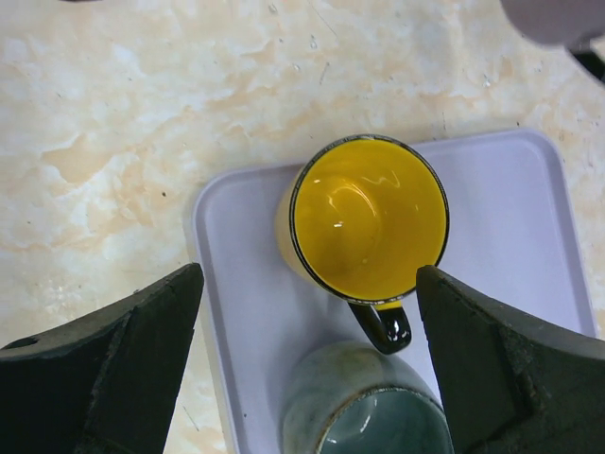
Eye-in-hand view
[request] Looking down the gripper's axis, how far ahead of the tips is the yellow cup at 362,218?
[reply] 10 cm.
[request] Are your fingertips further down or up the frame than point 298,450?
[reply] Up.
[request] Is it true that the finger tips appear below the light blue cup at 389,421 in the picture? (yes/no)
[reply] No.
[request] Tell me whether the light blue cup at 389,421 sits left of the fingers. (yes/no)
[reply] No.
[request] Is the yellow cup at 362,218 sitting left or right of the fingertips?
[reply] Right.
